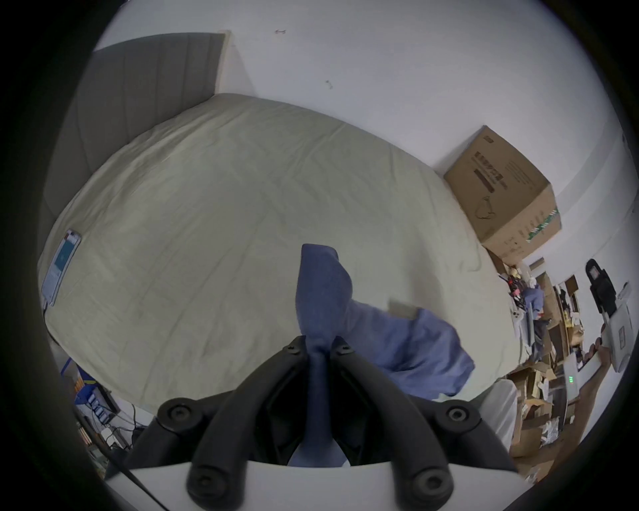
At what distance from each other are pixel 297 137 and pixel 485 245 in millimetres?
996

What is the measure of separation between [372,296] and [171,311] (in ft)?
1.048

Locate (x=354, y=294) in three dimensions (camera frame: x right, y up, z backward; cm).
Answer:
(5.9, -6.6, -31.2)

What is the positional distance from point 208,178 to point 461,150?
138.8 cm

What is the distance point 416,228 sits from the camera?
498mm

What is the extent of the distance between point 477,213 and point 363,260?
89.1 centimetres

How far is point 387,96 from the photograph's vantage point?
712mm

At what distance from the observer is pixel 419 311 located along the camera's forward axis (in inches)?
12.63

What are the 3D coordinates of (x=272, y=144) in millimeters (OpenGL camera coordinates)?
(-137, 325, -476)

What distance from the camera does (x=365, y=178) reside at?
54.0 centimetres

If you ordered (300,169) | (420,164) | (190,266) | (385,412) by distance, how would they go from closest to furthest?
(385,412) → (190,266) → (300,169) → (420,164)

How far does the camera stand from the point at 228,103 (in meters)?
0.595

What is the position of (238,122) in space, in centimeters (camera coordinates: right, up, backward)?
(-28.2, 46.2, -50.3)

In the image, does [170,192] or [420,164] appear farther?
[420,164]

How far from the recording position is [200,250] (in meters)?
0.255

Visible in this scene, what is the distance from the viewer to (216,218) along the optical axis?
293 mm

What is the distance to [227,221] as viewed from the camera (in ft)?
0.978

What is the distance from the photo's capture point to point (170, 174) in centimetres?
30.3

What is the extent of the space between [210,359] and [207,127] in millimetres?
632

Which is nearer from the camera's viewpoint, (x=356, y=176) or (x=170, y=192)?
(x=170, y=192)

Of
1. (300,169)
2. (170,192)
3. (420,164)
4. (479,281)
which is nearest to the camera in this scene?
(170,192)

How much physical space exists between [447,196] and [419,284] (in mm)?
737

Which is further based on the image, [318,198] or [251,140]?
[251,140]
